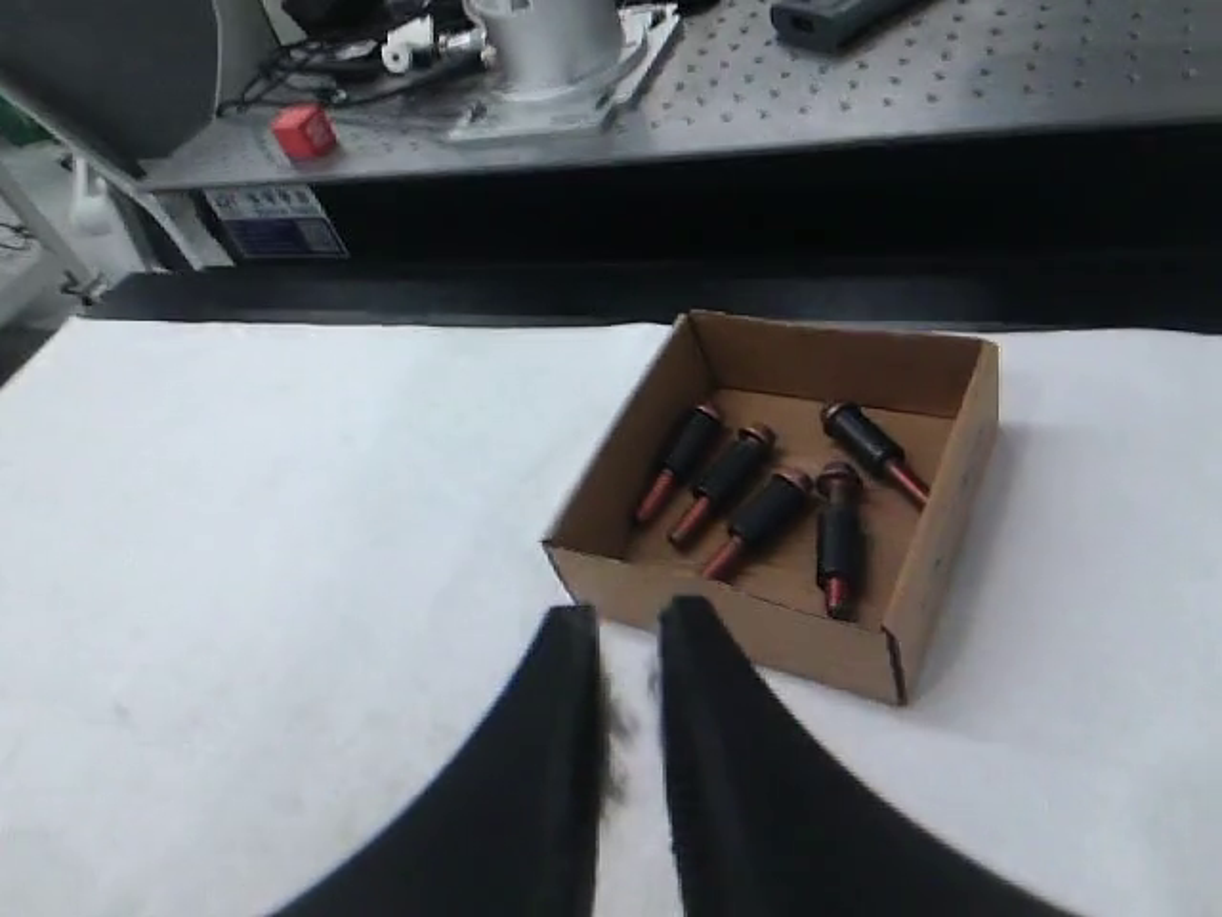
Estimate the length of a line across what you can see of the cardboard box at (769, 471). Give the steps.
Real span ≈ 16.3 cm
Endpoints: (614, 424), (963, 530)
Span in the image = sqrt((963 - 614)^2 + (530 - 424)^2) = 365 px
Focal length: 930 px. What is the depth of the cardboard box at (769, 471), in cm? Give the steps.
Depth = focal length * real span / span in the image = 930 * 16.3 / 365 = 41.5 cm
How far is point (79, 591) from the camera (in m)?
0.556
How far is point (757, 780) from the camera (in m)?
0.087
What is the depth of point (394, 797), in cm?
8.2
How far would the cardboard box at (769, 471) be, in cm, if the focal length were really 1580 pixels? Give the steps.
Depth = focal length * real span / span in the image = 1580 * 16.3 / 365 = 70.6 cm
